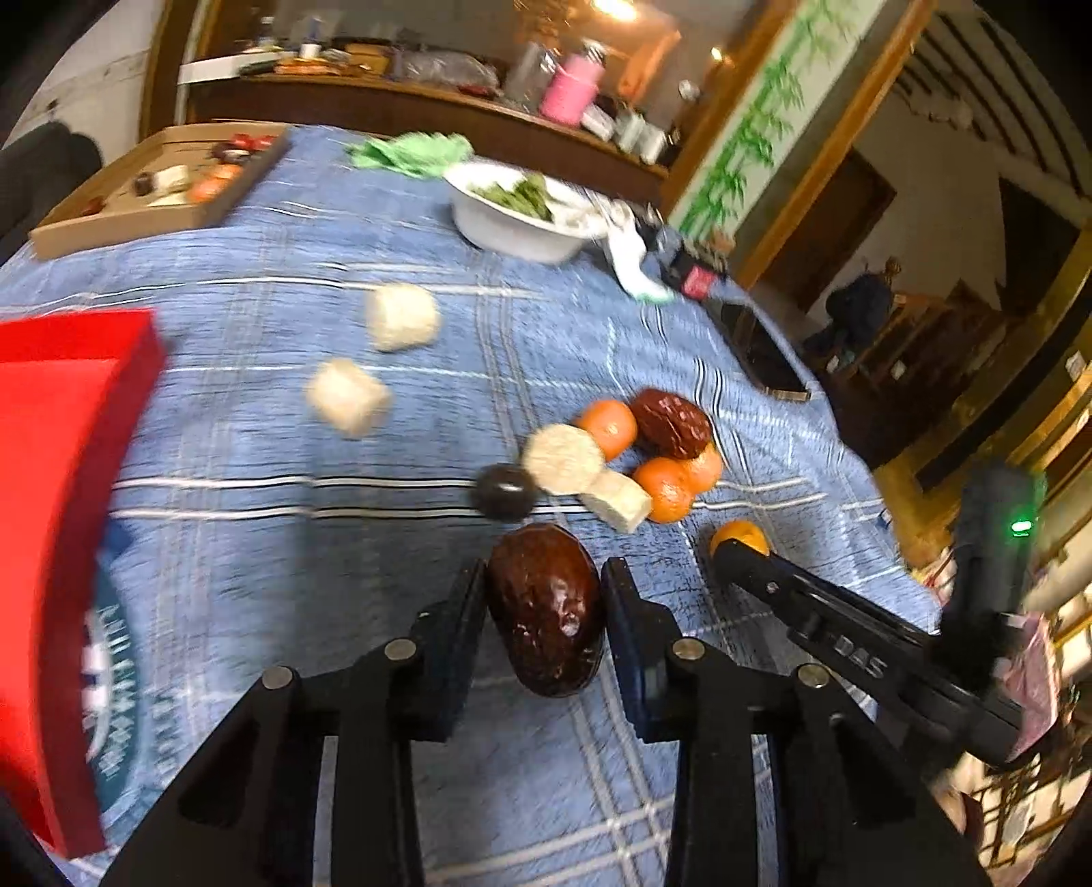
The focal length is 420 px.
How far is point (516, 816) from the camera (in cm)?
10.6
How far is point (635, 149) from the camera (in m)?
0.62
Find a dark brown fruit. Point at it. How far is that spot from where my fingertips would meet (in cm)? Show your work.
Where the fingertips would meet: pixel (543, 568), depth ≈ 13.1 cm
Dark brown fruit: pixel (547, 608), depth ≈ 10.0 cm
Forward = object depth − fingertip depth = 10.0 − 13.1 = -3.1 cm
Right of the fingertips ≈ 0.1 cm
Down from the fingertips ≈ 0.2 cm
Total distance = √(forward² + right² + down²) = √((-3.1)² + 0.1² + 0.2²) = 3.1 cm
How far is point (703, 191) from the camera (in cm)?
78.8
